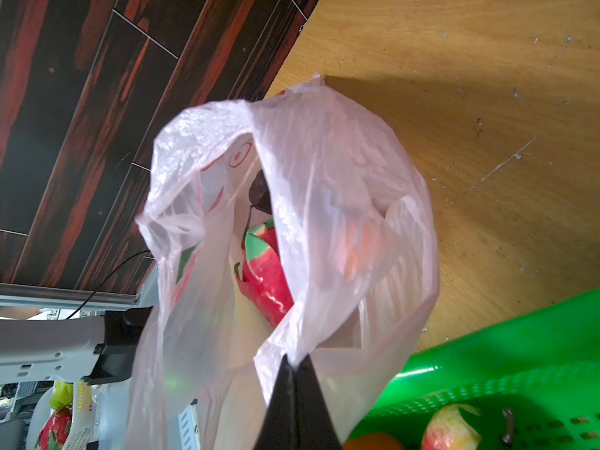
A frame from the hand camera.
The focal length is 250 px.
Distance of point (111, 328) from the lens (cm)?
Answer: About 34.7 centimetres.
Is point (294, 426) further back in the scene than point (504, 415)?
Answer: No.
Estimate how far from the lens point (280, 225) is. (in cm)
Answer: About 10.3 centimetres.
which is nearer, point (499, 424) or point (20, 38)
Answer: Point (499, 424).
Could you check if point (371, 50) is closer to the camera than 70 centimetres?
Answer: Yes.
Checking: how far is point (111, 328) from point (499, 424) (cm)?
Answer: About 43.0 centimetres.
